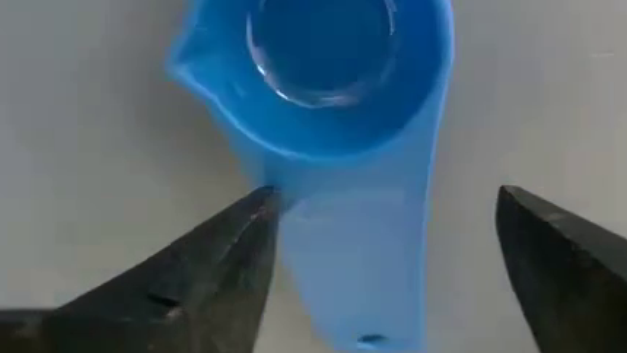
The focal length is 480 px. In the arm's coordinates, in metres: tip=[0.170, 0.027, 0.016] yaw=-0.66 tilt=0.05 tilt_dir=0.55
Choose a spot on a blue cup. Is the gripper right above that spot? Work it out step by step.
Blue cup: at (328, 32)
Going straight down, the gripper lands at: (400, 202)
Offset right in the picture ≈ -0.018 m
Offset up in the picture ≈ 0.039 m
Picture right, in the arm's axes = (cos(yaw), sin(yaw)) = (cos(-0.66), sin(-0.66)) = (0.790, -0.613)
Picture up, in the arm's axes = (-sin(yaw), cos(yaw)) = (0.613, 0.790)
Move = offset right × picture right + offset up × picture up = -0.018 × (0.790, -0.613) + 0.039 × (0.613, 0.790) = (0.010, 0.042) m
New position = tip + move = (0.170, 0.027) + (0.010, 0.042) = (0.180, 0.069) m
Length of the move = √(0.010² + 0.042²) = 0.043 m
Lined up (within 0.02 m)? 0.043 ≥ 0.02, so no
